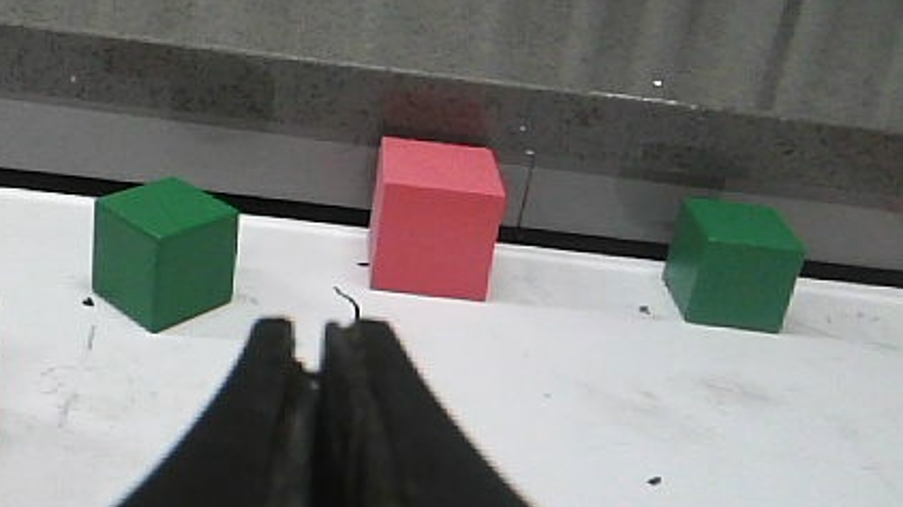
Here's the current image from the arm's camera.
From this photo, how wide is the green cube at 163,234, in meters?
About 0.063 meters, judging by the image.
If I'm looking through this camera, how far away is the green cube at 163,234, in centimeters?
45.2 centimeters from the camera.
